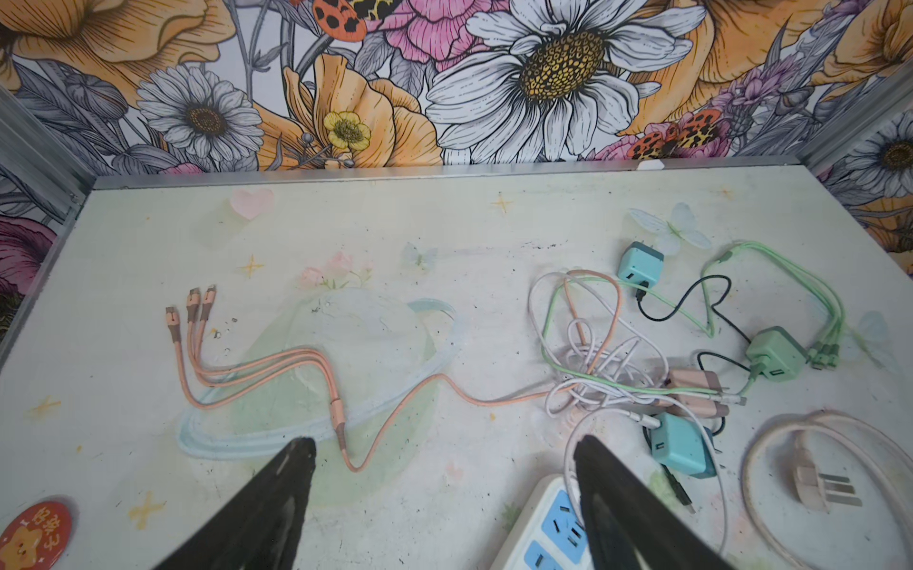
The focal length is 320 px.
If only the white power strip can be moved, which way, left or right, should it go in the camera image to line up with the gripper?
left
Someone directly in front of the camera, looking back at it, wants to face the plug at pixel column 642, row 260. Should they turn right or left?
left
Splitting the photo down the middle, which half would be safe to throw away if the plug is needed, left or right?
left
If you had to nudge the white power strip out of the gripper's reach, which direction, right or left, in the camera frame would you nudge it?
right
